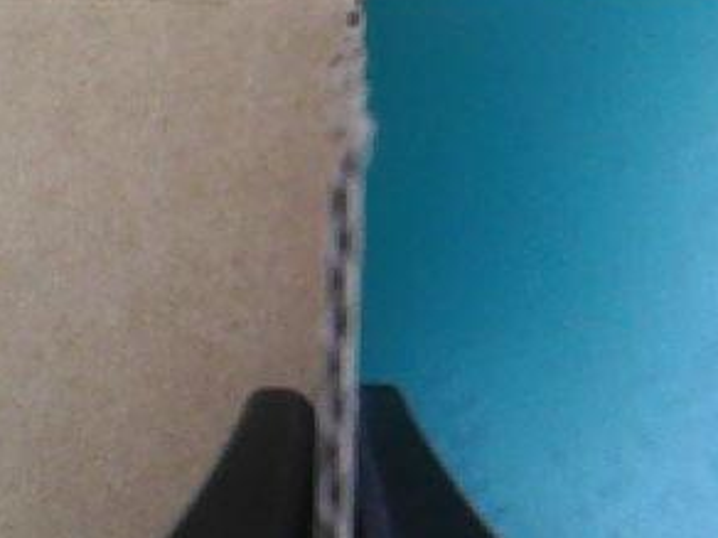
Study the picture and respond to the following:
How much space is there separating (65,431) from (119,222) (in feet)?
0.16

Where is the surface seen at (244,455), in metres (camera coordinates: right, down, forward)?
(-0.010, 0.016, 0.103)

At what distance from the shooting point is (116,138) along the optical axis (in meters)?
0.29

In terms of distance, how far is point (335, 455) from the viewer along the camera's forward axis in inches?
4.15

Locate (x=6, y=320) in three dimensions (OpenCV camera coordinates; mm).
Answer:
(-83, 12, 284)

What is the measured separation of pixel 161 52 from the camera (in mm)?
293

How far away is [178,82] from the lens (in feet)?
0.96

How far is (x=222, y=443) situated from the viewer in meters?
0.27

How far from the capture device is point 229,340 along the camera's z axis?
27.9 centimetres

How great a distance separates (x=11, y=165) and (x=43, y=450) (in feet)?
0.23

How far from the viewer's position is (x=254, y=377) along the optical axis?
27.7cm

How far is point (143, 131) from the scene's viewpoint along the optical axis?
0.953 feet

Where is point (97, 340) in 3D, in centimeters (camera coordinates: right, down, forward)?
(-6.1, 1.6, 28.2)

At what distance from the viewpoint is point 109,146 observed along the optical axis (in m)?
0.29

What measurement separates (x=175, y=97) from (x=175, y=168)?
0.71 inches
